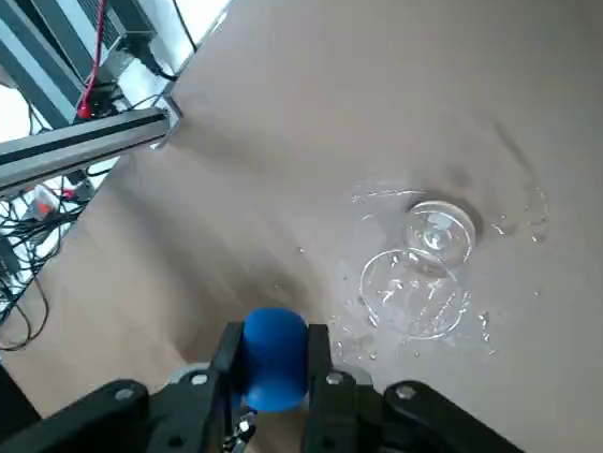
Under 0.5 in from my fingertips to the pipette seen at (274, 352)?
No.
